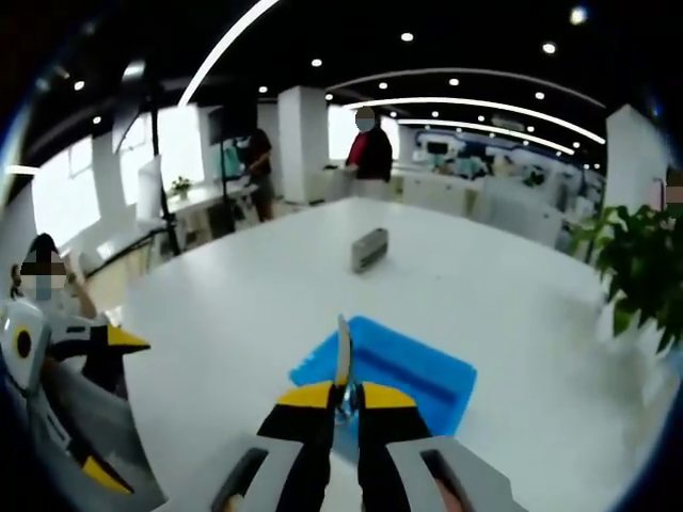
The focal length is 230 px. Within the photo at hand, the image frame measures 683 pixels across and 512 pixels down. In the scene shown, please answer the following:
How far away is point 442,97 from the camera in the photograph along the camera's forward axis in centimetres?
307.5

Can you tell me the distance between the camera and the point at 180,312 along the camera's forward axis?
368 millimetres

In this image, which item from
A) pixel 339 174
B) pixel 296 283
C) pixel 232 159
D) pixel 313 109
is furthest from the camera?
pixel 313 109

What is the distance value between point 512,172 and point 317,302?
17.904 feet

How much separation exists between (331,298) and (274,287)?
125 millimetres

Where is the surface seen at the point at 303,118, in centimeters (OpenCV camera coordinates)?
(-68.0, -254.0, 309.3)

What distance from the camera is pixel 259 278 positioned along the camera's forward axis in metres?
0.479

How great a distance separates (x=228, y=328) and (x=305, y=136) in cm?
380.9

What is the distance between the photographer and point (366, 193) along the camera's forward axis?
1855 millimetres

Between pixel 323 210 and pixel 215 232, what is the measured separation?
195.6 centimetres

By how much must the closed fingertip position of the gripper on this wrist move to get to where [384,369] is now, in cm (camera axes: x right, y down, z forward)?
(4.8, 6.5, 14.5)

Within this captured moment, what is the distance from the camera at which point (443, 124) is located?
4.292m

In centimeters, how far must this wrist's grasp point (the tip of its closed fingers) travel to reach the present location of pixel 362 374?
15.9

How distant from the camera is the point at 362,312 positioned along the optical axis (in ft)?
1.247

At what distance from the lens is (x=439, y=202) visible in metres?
2.348

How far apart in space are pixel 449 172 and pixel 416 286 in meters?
5.267

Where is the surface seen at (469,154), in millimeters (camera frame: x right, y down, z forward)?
(2870, -2716, 4131)

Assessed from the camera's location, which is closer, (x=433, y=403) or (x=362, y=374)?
(x=433, y=403)

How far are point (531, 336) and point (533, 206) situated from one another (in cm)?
132.8

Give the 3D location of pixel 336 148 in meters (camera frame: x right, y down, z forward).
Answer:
(-0.172, -2.680, 4.414)

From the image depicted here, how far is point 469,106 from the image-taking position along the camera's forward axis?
3539 millimetres

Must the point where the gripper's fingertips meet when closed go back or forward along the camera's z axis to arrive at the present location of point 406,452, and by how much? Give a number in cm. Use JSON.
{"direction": "back", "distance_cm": 7.8}

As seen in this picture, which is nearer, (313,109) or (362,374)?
(362,374)

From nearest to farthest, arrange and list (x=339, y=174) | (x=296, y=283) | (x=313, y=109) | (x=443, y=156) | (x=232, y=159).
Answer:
(x=296, y=283) → (x=232, y=159) → (x=339, y=174) → (x=313, y=109) → (x=443, y=156)

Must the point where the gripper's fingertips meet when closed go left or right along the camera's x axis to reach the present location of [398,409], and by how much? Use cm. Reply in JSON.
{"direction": "right", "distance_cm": 1.7}

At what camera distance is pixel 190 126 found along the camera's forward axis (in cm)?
269.2

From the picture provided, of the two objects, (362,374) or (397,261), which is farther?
(397,261)
